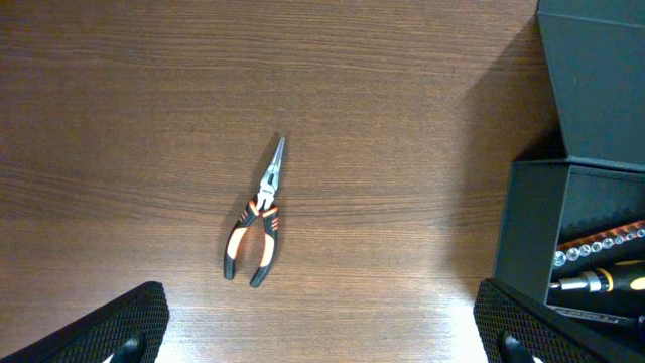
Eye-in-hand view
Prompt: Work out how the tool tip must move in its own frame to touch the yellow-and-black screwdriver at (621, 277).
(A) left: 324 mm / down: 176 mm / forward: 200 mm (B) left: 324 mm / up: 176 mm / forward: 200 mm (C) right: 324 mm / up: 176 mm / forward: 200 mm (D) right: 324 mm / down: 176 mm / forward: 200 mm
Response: D

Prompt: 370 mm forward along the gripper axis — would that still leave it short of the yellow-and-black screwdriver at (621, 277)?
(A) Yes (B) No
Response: B

